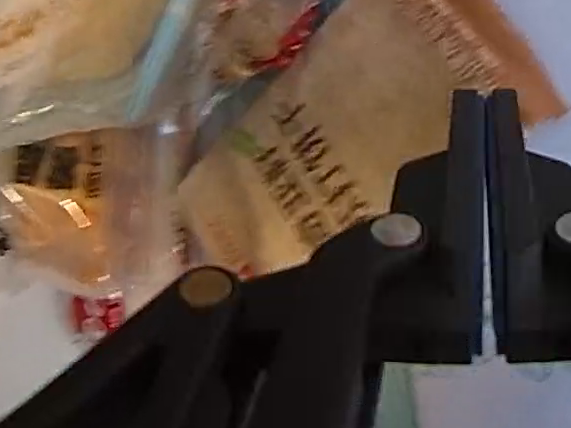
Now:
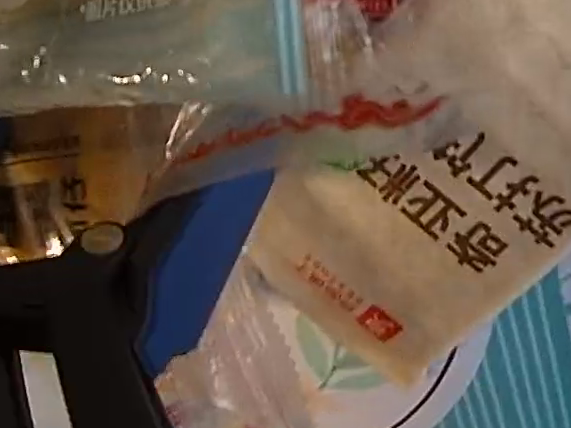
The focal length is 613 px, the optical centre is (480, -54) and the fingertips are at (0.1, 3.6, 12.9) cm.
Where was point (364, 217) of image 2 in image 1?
[253, 194]
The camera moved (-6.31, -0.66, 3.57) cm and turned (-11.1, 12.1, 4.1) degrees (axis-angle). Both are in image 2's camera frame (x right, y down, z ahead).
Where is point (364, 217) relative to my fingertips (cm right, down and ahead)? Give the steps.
In image 1: (253, 194)
Lens distortion: too large to triangulate
Depth ~ 10.3 cm
Right of the camera ~ -2.1 cm
Down from the camera ~ 4.9 cm
Offset = (right, down, depth) - fingertips = (-2.1, 4.9, 10.3) - (0.1, 3.6, 12.9) = (-2.2, 1.3, -2.6) cm
Between the fingers? maybe
